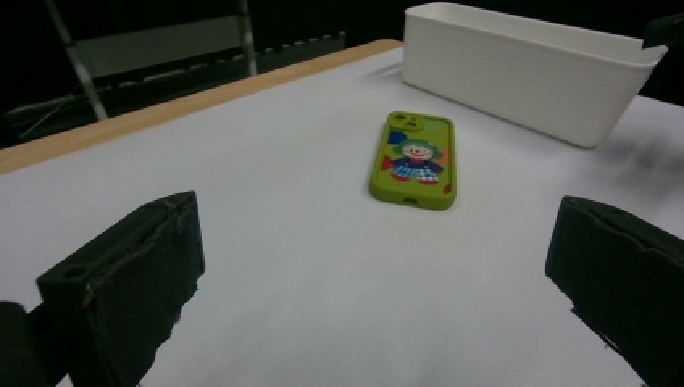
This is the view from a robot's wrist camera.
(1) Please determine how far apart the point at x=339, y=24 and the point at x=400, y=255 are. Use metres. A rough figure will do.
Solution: 2.85
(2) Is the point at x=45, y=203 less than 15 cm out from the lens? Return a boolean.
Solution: false
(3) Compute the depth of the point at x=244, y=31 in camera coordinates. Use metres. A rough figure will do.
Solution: 1.76
